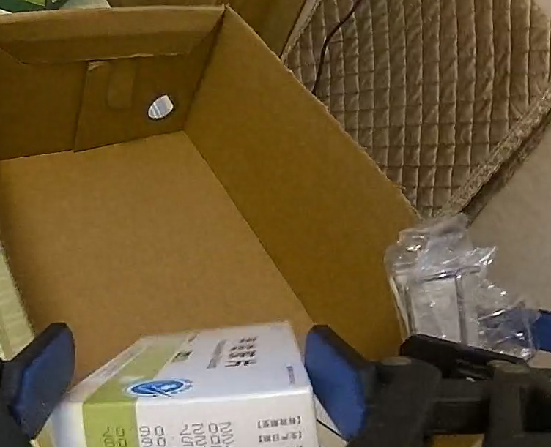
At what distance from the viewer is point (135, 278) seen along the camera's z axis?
36.0 centimetres

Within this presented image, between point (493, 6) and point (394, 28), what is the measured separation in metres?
0.164

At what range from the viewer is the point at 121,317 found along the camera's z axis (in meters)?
0.336

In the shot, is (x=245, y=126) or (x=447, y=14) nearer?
(x=245, y=126)

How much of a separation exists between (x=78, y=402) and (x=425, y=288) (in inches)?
5.36

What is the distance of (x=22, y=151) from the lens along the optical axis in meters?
0.376

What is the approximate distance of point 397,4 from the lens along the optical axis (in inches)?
29.40

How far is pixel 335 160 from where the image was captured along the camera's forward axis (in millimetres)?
344

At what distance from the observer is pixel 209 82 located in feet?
1.410

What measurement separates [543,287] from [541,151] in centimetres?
19.4

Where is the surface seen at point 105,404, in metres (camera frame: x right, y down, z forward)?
(-0.040, 0.045, 0.124)

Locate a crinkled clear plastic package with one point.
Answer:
[448, 270]

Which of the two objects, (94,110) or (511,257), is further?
(511,257)

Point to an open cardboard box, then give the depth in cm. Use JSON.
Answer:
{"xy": [171, 148], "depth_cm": 45.5}

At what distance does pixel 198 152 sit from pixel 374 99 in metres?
0.421

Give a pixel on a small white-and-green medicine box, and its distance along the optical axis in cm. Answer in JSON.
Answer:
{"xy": [193, 410], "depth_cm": 12.5}

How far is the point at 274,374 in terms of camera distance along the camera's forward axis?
0.138m

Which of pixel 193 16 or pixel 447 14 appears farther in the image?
pixel 447 14

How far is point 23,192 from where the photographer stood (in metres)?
0.364

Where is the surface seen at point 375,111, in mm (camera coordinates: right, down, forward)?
(153, -166, 805)
